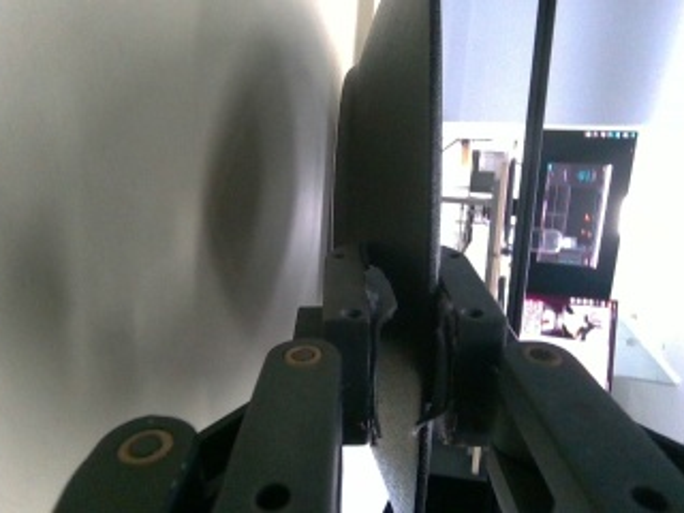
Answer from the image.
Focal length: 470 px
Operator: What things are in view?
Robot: Gripper fingers, dark panel, pale surface, screens
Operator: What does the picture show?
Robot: A black two-fingered gripper is closed around the edge of a dark, flat panel beside a pale surface, with lit screens in the background.
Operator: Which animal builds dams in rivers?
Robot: The beaver
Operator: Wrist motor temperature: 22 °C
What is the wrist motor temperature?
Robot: The wrist motor temperature is 22 °C.
Operator: Which one is deeper in the image, point (225, 266) or point (122, 208)?
Robot: I'd go with point (225, 266).
